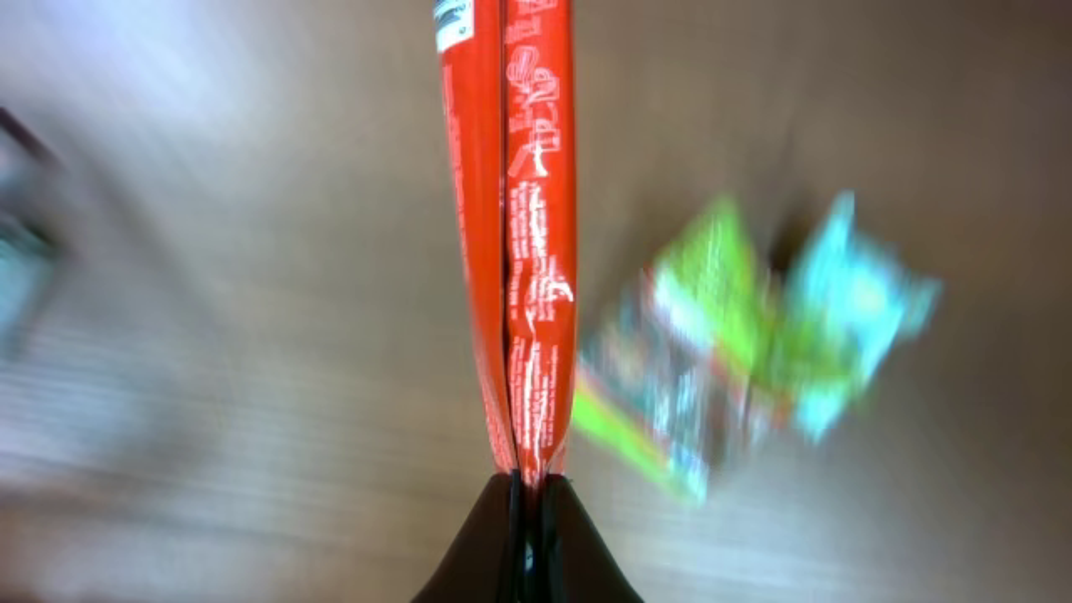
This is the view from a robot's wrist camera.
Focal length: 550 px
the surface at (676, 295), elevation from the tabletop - 3.6 centimeters
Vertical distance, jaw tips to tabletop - 25.9 centimeters
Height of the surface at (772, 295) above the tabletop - 1.9 centimeters
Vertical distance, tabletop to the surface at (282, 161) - 0.0 centimeters
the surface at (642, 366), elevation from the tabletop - 2.5 centimeters
